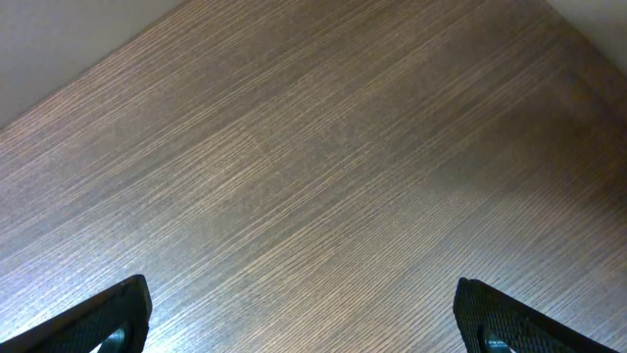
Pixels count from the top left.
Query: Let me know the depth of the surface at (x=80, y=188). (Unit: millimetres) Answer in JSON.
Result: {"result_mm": 291}
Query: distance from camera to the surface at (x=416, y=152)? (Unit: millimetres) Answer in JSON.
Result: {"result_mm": 293}
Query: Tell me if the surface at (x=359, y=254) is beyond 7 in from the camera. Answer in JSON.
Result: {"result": true}
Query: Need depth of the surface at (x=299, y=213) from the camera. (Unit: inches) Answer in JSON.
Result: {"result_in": 11.2}
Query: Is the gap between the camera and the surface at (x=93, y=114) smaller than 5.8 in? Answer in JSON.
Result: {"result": false}
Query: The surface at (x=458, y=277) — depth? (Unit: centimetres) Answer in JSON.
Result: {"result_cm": 27.3}
